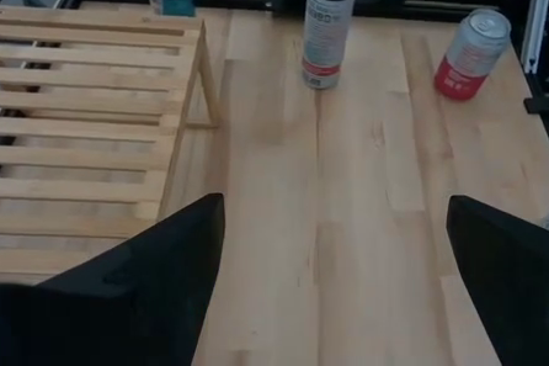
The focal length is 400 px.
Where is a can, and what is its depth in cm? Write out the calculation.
Position in the image: (480, 43)
Endpoints: (445, 94), (498, 12)
Size in the image = sqrt((498 - 445)**2 + (94 - 12)**2) = 98 px
Physical size ~ 12.6 cm
Distance = focal length * physical size / size in the image = 400 * 12.6 / 98 = 51.4 cm
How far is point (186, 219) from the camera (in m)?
0.084
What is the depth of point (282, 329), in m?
0.402
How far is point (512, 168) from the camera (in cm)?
53.1
